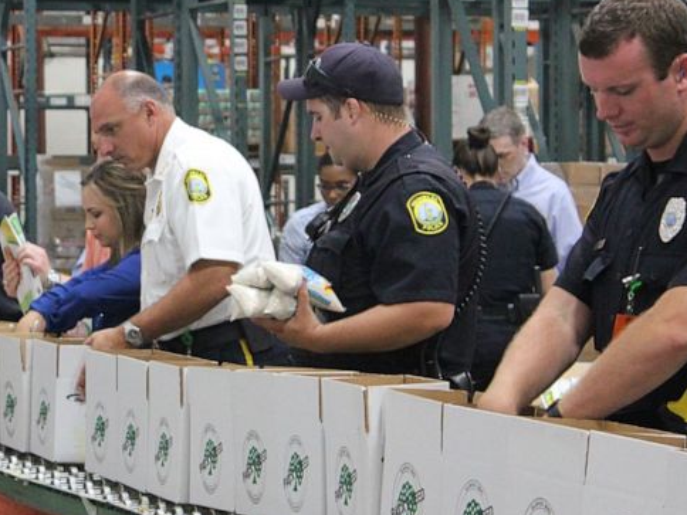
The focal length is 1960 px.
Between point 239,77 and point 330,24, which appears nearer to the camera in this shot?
point 239,77

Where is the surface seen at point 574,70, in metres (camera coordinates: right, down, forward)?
(1.78, -1.45, 15.25)

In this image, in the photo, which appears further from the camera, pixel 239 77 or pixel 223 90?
pixel 223 90

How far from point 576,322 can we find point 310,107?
3.89ft

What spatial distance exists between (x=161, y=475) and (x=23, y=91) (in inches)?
554

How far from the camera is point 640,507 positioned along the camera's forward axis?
291 cm

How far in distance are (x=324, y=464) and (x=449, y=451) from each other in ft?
1.52

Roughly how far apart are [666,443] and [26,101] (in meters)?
13.8

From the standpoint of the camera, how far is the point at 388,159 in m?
4.75

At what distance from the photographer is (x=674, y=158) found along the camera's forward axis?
3608 mm

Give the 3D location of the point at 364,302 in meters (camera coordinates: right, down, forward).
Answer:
(0.05, 0.11, 4.72)

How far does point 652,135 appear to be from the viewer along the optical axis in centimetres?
359

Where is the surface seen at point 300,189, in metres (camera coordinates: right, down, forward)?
(-0.38, -0.59, 17.05)

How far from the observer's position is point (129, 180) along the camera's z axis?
587 cm

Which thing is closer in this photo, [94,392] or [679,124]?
[679,124]

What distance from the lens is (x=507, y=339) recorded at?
7.74 m

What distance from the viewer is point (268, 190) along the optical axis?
634 inches

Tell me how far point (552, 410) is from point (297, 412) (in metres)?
0.59

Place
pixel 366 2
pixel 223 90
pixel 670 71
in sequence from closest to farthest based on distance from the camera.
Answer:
pixel 670 71
pixel 366 2
pixel 223 90

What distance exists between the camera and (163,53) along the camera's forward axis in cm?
2529

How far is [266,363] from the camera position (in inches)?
225

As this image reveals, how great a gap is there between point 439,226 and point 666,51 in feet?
3.99

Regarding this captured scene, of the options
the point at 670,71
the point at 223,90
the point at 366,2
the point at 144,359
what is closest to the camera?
the point at 670,71
